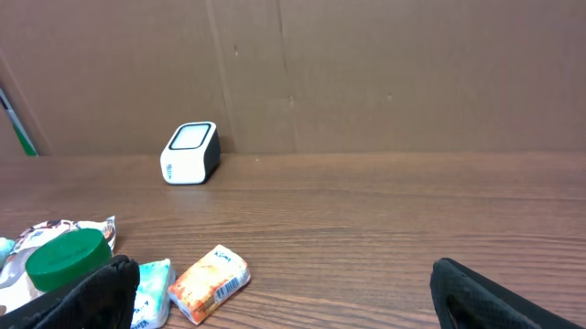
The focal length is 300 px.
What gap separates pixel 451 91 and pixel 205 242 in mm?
488

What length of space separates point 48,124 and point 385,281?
0.984 metres

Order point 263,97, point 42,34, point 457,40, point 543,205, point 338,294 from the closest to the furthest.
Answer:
point 338,294, point 543,205, point 457,40, point 263,97, point 42,34

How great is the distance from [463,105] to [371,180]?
224mm

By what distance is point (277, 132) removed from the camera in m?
0.651

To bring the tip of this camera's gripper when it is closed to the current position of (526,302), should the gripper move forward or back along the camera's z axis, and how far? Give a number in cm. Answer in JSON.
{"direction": "back", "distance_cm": 3.1}

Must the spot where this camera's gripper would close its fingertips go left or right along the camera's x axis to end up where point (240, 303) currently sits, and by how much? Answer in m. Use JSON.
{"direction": "left", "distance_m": 0.052}

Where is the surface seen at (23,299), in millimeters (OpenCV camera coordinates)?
(-275, 141, 304)

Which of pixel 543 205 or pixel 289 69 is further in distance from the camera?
pixel 289 69

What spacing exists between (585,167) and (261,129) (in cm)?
57.0

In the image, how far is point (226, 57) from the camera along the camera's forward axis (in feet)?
1.992

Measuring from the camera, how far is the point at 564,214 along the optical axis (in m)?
0.374

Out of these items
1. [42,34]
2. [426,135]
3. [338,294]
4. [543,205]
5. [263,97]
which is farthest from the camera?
[42,34]

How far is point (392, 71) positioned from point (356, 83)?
2.63 inches

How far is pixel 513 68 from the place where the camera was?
1.616ft

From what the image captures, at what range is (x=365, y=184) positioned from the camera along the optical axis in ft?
1.640

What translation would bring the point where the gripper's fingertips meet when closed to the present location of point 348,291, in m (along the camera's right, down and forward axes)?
(0.061, 0.099, 0.214)

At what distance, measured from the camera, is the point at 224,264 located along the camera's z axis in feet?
1.061

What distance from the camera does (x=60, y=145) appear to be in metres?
0.865

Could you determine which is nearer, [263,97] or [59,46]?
[263,97]

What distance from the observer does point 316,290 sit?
1.032 ft

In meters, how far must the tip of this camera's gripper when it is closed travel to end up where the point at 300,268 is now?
0.265

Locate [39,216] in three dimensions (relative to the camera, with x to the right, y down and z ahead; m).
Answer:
(-0.453, 0.096, 0.531)

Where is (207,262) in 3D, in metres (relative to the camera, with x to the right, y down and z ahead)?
(-0.091, 0.109, 0.325)

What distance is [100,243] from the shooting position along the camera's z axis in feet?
0.967

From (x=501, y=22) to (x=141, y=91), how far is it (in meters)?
0.730
